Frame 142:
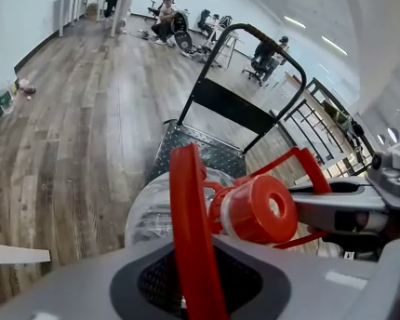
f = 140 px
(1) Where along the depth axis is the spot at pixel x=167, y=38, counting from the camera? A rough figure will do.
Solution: Roughly 2.2 meters.
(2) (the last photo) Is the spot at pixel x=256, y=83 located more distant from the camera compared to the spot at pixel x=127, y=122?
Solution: Yes.
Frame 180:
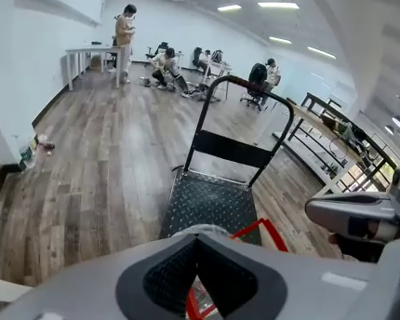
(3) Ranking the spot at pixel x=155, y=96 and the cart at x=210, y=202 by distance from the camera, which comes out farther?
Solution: The spot at pixel x=155, y=96.
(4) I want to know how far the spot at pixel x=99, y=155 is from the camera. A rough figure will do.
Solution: Roughly 1.0 meters.
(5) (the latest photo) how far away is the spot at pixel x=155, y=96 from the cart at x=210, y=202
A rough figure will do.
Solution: Roughly 2.3 meters.
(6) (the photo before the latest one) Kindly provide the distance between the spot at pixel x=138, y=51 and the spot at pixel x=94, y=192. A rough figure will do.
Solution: Roughly 2.1 meters.
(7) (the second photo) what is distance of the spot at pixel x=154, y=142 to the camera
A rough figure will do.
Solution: Roughly 1.4 meters.
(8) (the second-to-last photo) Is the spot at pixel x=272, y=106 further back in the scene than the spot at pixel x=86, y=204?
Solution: Yes.
